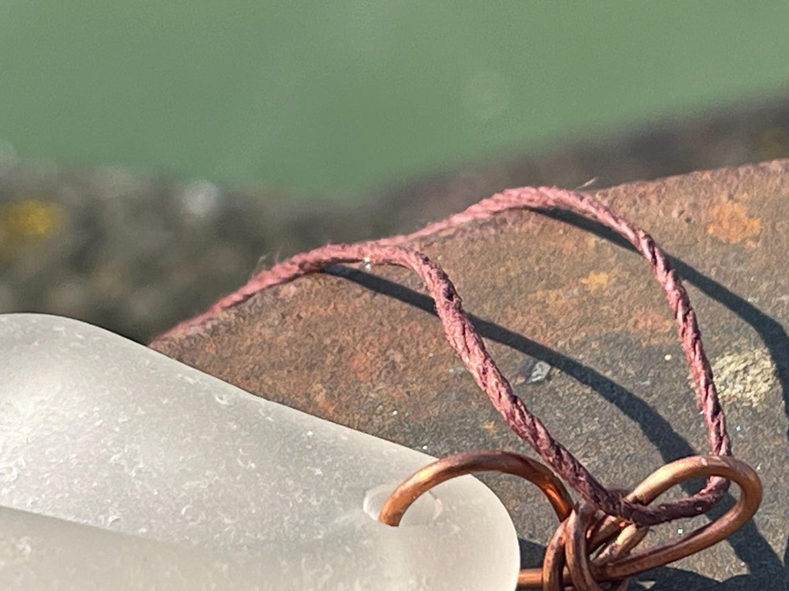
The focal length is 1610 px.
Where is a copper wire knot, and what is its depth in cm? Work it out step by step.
Pixel: (589, 529)
Endpoints: (379, 513), (739, 526)
Span in the image = √((739 − 379)² + (526 − 513)²) = 360 px
Physical span ≈ 1.8 cm
Depth = focal length × physical span / span in the image = 1610 × 1.8 / 360 = 8.1 cm
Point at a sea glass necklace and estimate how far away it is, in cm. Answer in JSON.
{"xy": [212, 515], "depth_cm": 8.1}
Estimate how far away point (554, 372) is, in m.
0.095
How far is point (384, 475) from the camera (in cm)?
8.3
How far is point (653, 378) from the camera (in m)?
0.094
